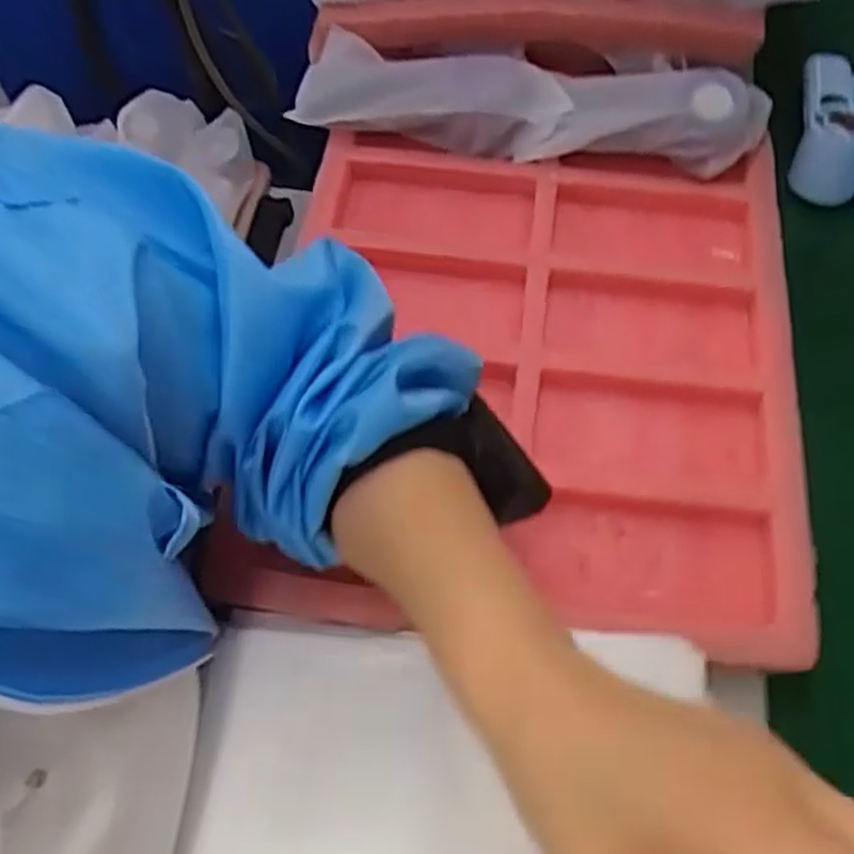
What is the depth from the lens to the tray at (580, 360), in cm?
52.3
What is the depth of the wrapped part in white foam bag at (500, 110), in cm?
59.9
